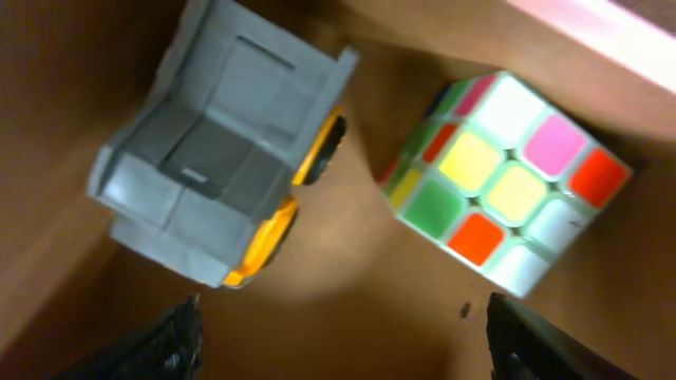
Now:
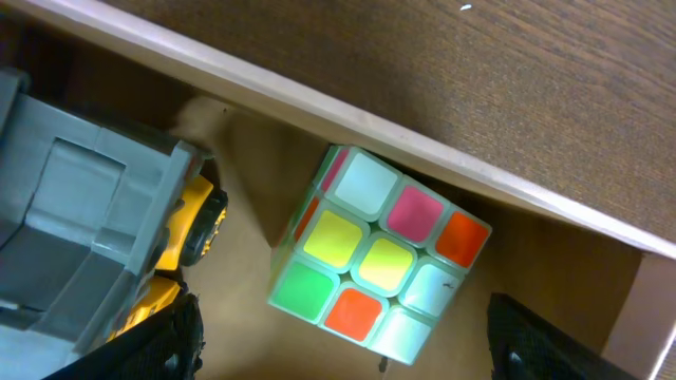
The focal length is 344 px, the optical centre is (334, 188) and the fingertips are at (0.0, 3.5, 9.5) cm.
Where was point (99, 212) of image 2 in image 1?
[267, 109]
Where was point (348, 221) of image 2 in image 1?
[486, 144]
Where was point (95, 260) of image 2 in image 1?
[258, 154]
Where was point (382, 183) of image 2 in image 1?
[527, 110]
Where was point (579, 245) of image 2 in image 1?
out of view
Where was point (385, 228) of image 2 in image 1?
[521, 157]
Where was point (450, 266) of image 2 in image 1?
[580, 204]
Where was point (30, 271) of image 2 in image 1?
[210, 154]
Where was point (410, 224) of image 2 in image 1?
[547, 156]
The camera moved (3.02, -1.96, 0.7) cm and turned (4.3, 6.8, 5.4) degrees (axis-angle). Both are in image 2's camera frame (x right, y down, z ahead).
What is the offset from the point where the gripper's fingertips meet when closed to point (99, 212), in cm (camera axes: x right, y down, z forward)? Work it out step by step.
Match in image 1: (267, 109)
Lens distortion: small
Corrected for the turn = (267, 109) rotated by (-4.3, -6.8, -5.4) degrees = (219, 142)
Shift in x = 219 − 99 = 120 px
Pixels from centre = 219 − 334 = -115 px
Depth = (focal length × move right − pixels from centre × move ahead) / shift = (344 × 3.02 − (-115) × 0.7) / 120 = (1038.88 − (-80.5)) / 120 = 1119.38 / 120 = 9.3 cm
Right of the camera = (x − centre x) × depth / focal length = (99 − 334) × 9.3 / 344 = -6.4 cm
Down from the camera = (y − centre y) × depth / focal length = (212 − 188) × 9.3 / 344 = 0.6 cm
Offset = (right, down, depth) − fingertips = (-6.4, 0.6, 9.3) − (0.0, 3.5, 9.5) = (-6.4, -2.9, -0.2) cm
Between the fingers? no
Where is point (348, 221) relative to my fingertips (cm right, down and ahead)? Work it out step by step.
Match in image 1: (486, 144)
Lens distortion: small
Corrected for the turn = (486, 144) rotated by (-4.3, -6.8, -5.4) degrees = (435, 160)
Shift in x = 435 − 348 = 87 px
Pixels from centre = 435 − 334 = 101 px
Depth = (focal length × move right − pixels from centre × move ahead) / shift = (344 × 3.02 − 101 × 0.7) / 87 = (1038.88 − 70.7) / 87 = 968.18 / 87 = 11.1 cm
Right of the camera = (x − centre x) × depth / focal length = (348 − 334) × 11.1 / 344 = 0.5 cm
Down from the camera = (y − centre y) × depth / focal length = (221 − 188) × 11.1 / 344 = 1.1 cm
Offset = (right, down, depth) − fingertips = (0.5, 1.1, 11.1) − (0.0, 3.5, 9.5) = (0.5, -2.4, 1.6) cm
Between the fingers? no
